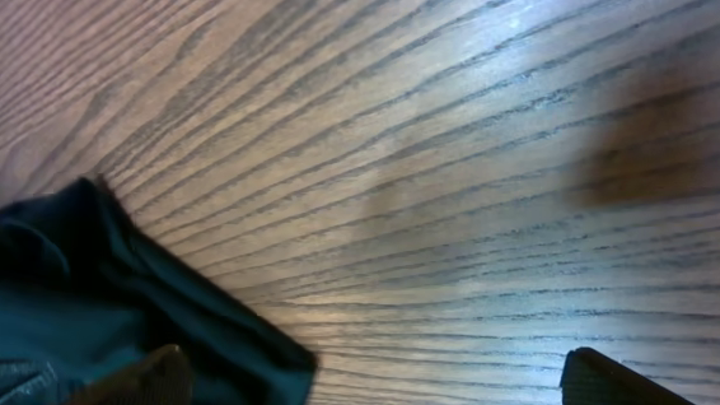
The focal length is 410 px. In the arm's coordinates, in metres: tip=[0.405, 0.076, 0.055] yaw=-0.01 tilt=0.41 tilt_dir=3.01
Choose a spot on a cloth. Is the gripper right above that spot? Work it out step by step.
Cloth: at (52, 264)
Going straight down, the gripper lands at: (446, 255)
Offset right in the image ≈ -0.218 m
Offset up in the image ≈ -0.043 m
Image right, in the arm's axes = (cos(yaw), sin(yaw)) = (cos(-0.01), sin(-0.01)) = (1.000, -0.010)
Image up, in the arm's axes = (-sin(yaw), cos(yaw)) = (0.010, 1.000)
Move = offset right × image right + offset up × image up = -0.218 × (1.000, -0.010) + (-0.043) × (0.010, 1.000) = (-0.218, -0.041) m
New position = tip + move = (0.405, 0.076) + (-0.218, -0.041) = (0.187, 0.035) m
Length of the move = √((-0.218)² + (-0.041)²) = 0.222 m
Lined up (within 0.02 m)? 0.222 ≥ 0.02, so no
